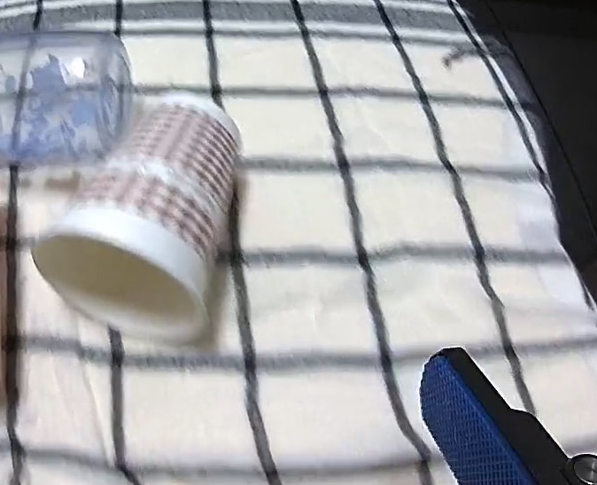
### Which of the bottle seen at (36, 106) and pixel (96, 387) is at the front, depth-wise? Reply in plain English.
Pixel (96, 387) is closest.

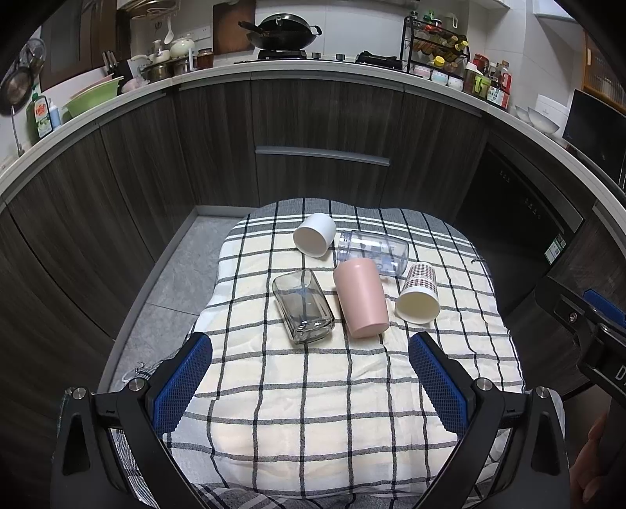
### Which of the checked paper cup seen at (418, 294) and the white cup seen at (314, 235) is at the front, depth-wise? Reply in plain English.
The checked paper cup is closest.

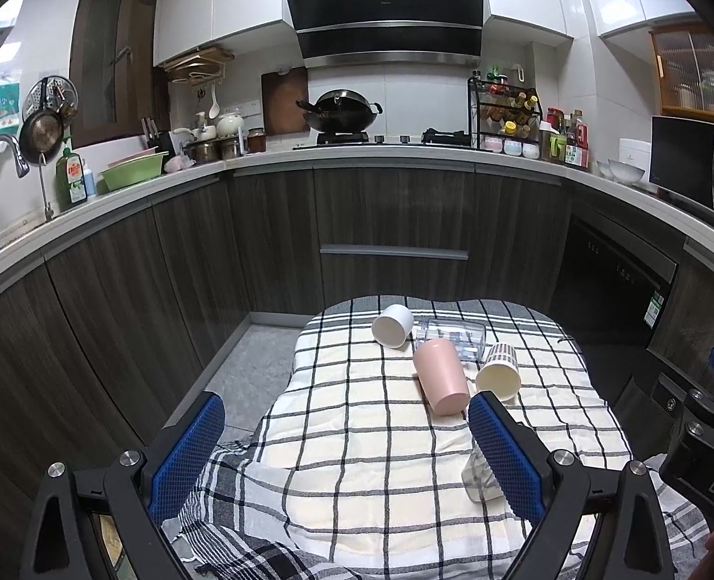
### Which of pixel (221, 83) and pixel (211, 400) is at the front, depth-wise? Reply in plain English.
Pixel (211, 400) is closest.

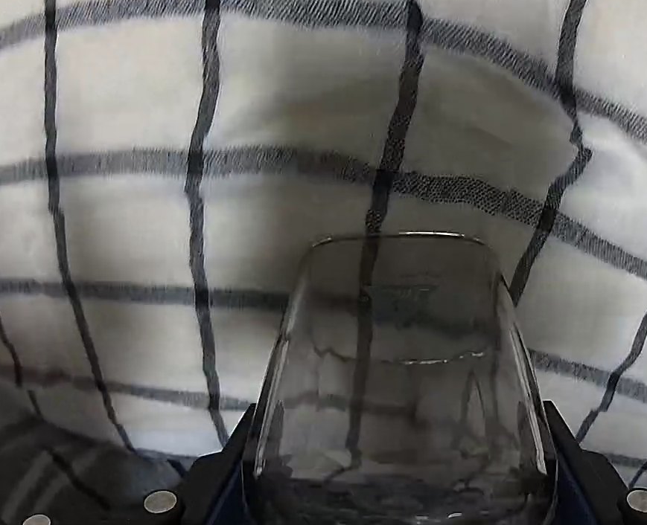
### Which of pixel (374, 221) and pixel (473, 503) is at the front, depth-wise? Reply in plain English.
Pixel (473, 503) is closest.

